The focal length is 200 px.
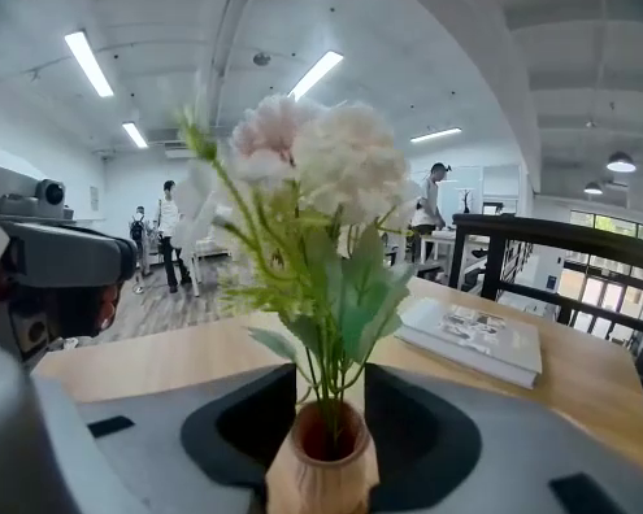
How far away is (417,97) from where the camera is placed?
3.36 m

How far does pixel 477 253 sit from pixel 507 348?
342.7 centimetres

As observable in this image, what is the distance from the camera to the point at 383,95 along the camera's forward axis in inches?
134.55

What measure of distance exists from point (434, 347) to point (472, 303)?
293mm

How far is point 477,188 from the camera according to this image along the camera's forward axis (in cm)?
390.2

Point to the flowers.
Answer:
[320,164]

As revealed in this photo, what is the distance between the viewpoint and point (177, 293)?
2614mm

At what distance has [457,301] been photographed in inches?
19.04

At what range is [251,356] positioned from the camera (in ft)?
1.05

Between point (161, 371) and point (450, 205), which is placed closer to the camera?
point (161, 371)

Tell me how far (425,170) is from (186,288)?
619.0 cm

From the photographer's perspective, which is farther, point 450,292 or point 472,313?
point 450,292

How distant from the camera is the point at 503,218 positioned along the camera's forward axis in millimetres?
504

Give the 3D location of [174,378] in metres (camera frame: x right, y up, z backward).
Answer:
(-0.251, -0.199, -0.253)

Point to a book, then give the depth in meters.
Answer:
(474, 338), 0.274 meters

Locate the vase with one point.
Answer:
(325,475)

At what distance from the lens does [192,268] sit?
2.58 m

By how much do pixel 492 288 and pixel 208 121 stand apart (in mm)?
5257

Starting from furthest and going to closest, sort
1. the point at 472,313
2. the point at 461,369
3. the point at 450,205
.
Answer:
the point at 450,205, the point at 472,313, the point at 461,369

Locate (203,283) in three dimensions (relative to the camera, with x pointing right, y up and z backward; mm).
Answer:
(-2019, -429, -3067)
